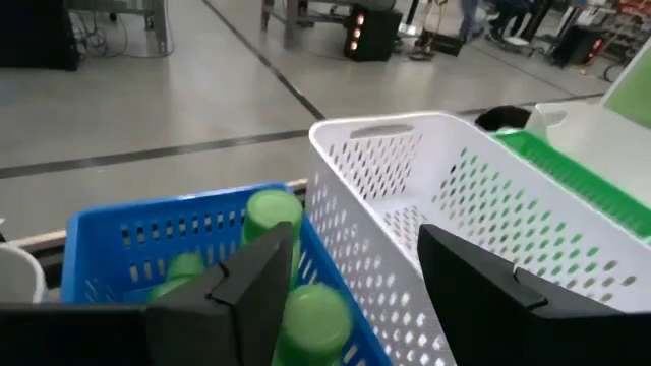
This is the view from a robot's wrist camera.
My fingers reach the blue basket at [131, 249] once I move 112 mm to the left, 34 mm down and 52 mm forward.
